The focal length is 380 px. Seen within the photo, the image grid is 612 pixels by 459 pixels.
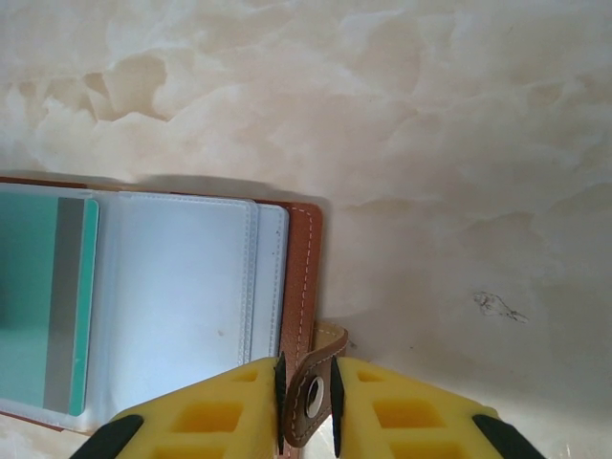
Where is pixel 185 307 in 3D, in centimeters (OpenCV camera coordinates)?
(-4.4, 2.7, 13.6)

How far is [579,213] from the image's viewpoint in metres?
0.113

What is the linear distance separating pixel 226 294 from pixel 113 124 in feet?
0.287

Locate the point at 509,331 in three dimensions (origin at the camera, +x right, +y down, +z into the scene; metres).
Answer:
(0.064, 0.031, 0.118)

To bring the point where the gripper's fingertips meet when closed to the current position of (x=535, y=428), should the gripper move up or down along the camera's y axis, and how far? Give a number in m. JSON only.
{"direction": "down", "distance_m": 0.026}

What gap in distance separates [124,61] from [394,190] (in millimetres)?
122

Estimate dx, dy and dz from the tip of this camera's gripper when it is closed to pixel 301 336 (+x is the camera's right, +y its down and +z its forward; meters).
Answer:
(-0.002, 0.000, 0.035)

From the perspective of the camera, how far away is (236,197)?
141 millimetres

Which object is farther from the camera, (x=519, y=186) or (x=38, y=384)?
(x=38, y=384)

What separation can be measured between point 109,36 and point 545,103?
6.56 inches

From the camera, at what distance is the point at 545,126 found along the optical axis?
115 millimetres

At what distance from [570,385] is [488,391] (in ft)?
0.077

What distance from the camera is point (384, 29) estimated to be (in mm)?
127

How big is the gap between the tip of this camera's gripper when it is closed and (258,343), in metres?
0.040

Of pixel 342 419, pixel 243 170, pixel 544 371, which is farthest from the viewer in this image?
pixel 243 170

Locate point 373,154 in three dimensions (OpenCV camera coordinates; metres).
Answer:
(0.023, -0.027, 0.128)

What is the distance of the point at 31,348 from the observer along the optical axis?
0.501 ft

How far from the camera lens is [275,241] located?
12.7 cm

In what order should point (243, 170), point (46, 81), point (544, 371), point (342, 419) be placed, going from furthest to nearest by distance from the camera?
point (46, 81) > point (243, 170) > point (544, 371) > point (342, 419)

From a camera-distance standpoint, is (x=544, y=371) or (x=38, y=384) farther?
(x=38, y=384)

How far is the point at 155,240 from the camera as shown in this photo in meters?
0.139

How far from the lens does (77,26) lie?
0.523ft

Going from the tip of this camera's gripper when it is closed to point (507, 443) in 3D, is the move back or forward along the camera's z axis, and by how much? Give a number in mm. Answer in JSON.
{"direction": "back", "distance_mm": 38}

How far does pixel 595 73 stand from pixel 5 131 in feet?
0.759

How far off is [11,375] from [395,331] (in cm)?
15.8

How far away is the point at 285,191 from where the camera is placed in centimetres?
13.6

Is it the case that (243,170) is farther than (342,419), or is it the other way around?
(243,170)
